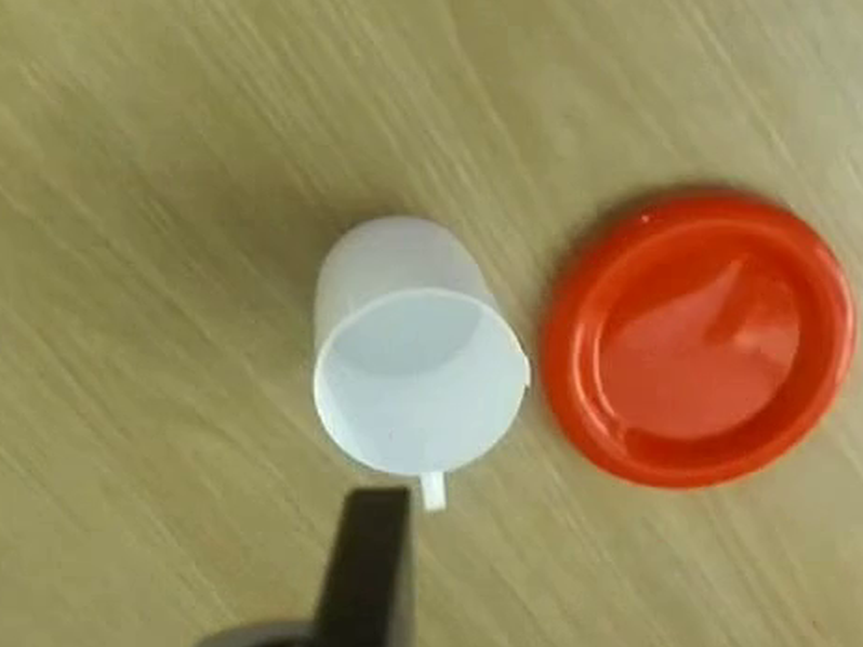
What would you say the width of the cup at (x=417, y=346) is? Measure in cm.
=> About 9.0 cm.
